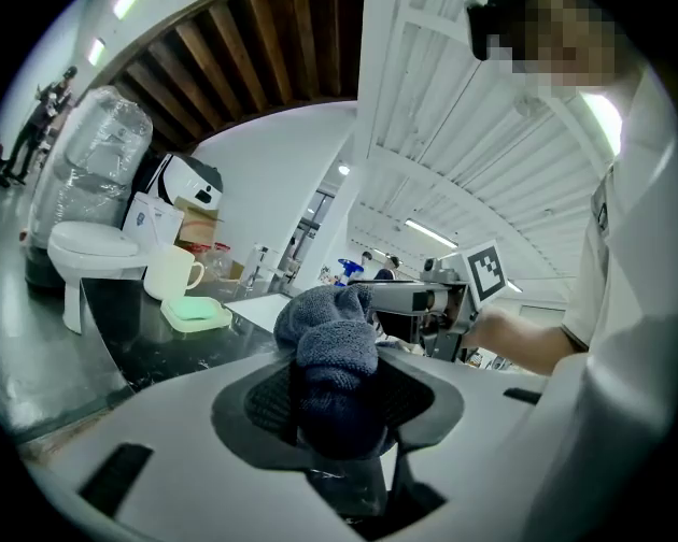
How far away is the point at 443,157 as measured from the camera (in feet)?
5.067

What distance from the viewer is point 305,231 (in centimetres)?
597.6

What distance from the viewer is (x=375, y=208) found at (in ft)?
11.882

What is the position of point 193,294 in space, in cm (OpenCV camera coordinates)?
(-33.9, 5.5, 30.0)

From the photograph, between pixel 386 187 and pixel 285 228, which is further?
pixel 386 187

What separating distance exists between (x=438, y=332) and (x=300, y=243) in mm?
6089

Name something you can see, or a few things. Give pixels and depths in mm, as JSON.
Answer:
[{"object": "cloth", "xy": [332, 350], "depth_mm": 82}]

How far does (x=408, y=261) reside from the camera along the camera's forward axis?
15.567 ft

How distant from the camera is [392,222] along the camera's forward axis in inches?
147.30

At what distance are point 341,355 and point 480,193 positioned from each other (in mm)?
2765

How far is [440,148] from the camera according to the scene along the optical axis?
145.7cm

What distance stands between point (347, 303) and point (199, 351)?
0.769 ft

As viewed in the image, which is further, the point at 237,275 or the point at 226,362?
the point at 237,275

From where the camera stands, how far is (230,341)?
0.781 feet

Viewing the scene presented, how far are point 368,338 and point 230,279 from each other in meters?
1.461

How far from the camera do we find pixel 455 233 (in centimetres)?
294.5

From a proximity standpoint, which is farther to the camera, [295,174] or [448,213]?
[448,213]

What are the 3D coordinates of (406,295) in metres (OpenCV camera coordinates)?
(0.070, 0.025, 0.160)
